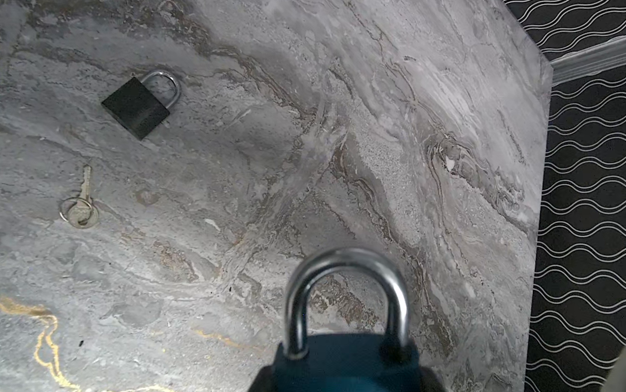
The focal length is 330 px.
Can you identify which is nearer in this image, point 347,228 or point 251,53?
point 251,53

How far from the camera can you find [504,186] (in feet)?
1.720

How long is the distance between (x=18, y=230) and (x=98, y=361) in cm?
9.4

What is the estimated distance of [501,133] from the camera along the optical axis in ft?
1.713

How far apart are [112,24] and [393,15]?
0.300 m

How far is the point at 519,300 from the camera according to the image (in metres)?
0.535

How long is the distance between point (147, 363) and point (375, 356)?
23.2 cm

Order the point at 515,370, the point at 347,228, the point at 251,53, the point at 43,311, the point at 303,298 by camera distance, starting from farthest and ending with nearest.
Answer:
1. the point at 515,370
2. the point at 347,228
3. the point at 251,53
4. the point at 43,311
5. the point at 303,298

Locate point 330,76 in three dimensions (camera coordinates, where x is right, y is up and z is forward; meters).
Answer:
(0.021, 0.119, 0.347)

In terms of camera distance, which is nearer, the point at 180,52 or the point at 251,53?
the point at 180,52

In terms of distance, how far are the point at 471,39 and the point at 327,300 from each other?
429mm

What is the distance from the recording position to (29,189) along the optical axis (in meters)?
0.227

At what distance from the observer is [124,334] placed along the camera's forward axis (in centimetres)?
24.9

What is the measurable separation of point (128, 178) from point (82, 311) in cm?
8.8

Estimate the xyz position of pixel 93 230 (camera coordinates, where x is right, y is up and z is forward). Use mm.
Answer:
(-148, -22, 242)

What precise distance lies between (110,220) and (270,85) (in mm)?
165

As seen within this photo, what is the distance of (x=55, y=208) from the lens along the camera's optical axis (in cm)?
23.3

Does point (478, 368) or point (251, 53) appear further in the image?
point (478, 368)

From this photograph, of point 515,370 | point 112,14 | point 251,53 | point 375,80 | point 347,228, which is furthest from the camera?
point 515,370

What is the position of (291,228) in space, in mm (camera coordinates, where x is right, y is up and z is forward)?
(-19, -29, 318)

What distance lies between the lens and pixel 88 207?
0.788 feet

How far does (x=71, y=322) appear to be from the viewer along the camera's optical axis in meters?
0.235

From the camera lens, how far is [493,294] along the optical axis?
493 millimetres
